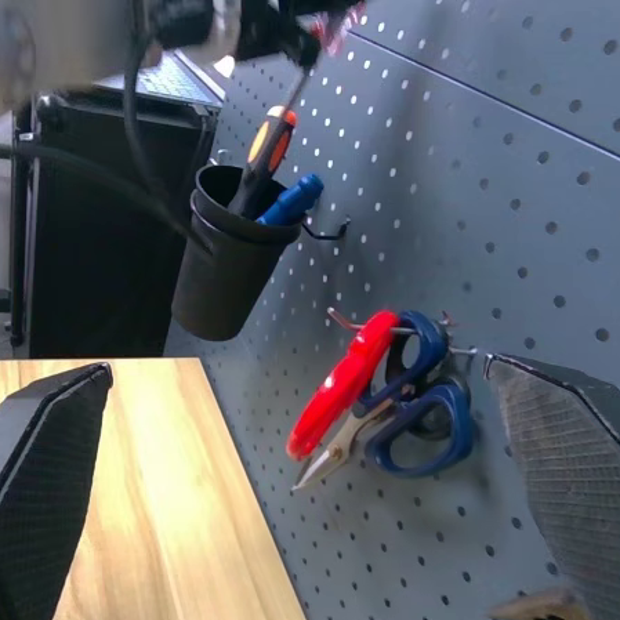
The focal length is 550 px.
The real-world width of the red-handled scissors is close to 1.8 centimetres.
The distance between the camera and the red-handled scissors comes out to 28.7 centimetres.
Tip to tip, the red-handled scissors measure about 9.7 centimetres.
The distance from the camera to the orange-handled screwdriver is 35.0 centimetres.
